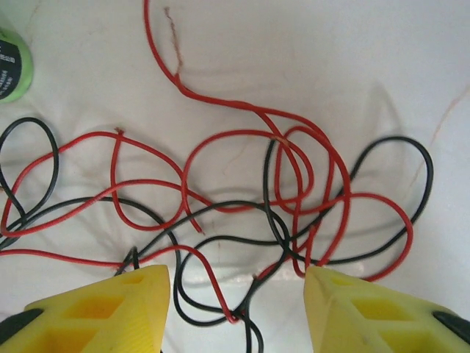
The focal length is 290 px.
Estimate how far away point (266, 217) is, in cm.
18.2
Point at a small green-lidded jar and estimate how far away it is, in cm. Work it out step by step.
Location: (15, 55)
Edges: (16, 34), (16, 98)
Span in the image = 98 - 34 = 64 px
True span ≈ 4.2 cm
Distance = focal length × true span / span in the image = 290 × 4.2 / 64 = 19.0 cm
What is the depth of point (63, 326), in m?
0.059
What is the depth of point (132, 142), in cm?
19.3
